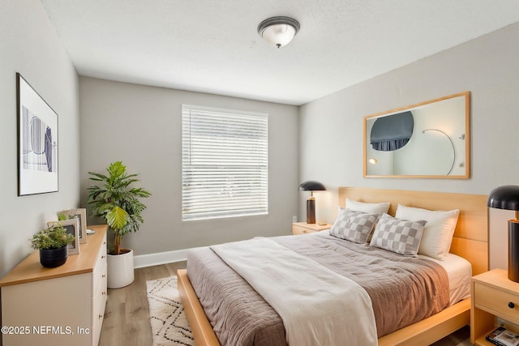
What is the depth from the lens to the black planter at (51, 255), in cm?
160.8
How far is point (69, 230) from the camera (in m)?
1.962
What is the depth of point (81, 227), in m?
2.393
